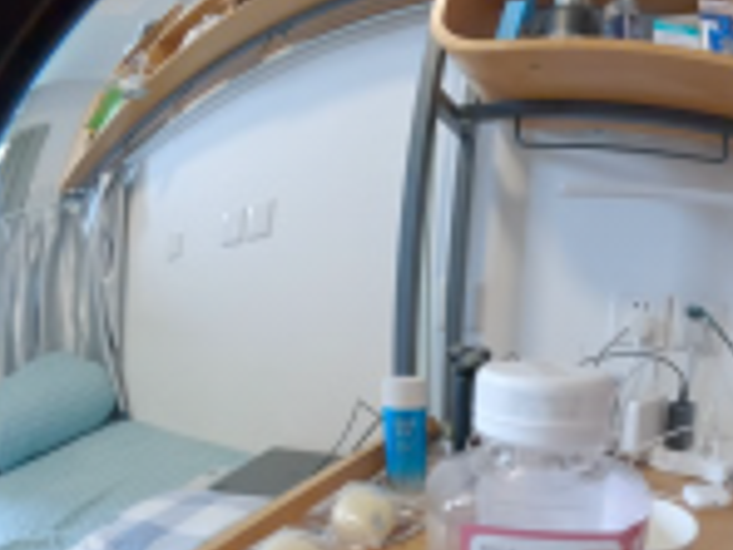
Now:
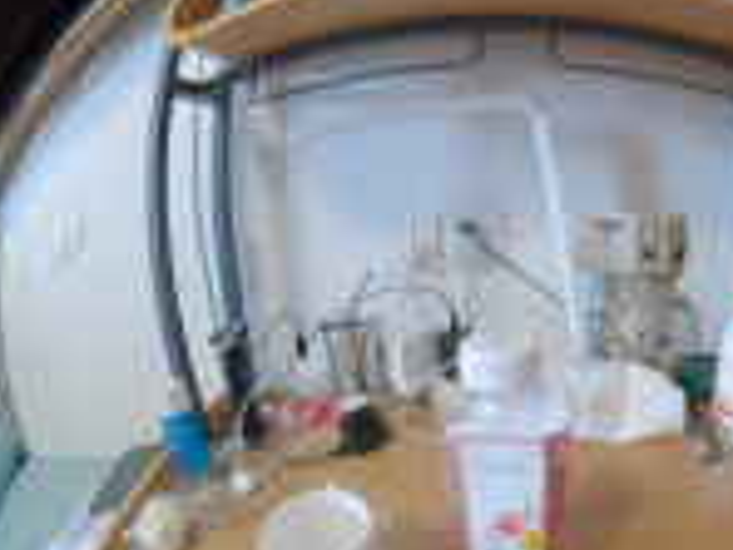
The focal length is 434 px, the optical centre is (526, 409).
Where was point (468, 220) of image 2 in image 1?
[695, 306]
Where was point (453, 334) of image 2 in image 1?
[681, 405]
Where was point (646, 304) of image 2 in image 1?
out of view
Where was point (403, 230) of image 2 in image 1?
[637, 304]
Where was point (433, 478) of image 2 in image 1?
hidden
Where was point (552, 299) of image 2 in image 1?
out of view
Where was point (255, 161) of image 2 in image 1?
[494, 204]
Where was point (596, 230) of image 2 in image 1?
out of view
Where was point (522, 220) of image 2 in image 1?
out of view
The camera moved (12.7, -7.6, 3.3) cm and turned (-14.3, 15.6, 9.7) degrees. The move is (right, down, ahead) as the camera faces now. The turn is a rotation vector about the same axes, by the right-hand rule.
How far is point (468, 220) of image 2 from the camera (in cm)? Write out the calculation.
Same point in image 1: (695, 306)
Lens distortion: too large to triangulate
Estimated depth ~ 54.8 cm
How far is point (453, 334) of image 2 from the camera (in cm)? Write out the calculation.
Same point in image 1: (681, 405)
Lens distortion: too large to triangulate
Estimated depth ~ 52.8 cm
